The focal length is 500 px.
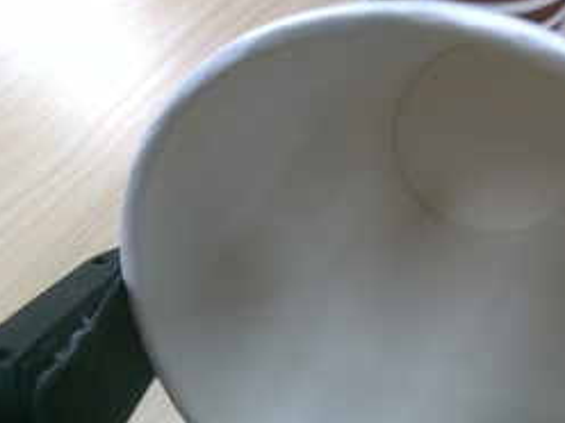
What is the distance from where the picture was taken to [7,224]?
0.254 meters

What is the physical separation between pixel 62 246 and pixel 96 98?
3.47 inches

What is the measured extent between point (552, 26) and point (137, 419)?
221 mm

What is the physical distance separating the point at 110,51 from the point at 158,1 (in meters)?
0.046

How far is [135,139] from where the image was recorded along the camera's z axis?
0.882 feet

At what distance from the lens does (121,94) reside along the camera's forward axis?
11.25 inches

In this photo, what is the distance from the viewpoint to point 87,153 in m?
0.269

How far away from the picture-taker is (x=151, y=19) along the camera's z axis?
312mm

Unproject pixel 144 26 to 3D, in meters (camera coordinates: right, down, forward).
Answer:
(-0.080, -0.110, 0.311)

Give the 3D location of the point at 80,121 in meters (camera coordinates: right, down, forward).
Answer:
(-0.104, -0.047, 0.280)

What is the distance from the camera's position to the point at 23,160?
272 millimetres

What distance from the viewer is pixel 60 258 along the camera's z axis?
24.1 centimetres

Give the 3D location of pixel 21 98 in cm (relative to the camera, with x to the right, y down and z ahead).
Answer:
(-14.0, -6.1, 29.3)

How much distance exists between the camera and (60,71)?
300 millimetres

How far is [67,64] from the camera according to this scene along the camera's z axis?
302mm

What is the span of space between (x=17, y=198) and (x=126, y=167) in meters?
0.053
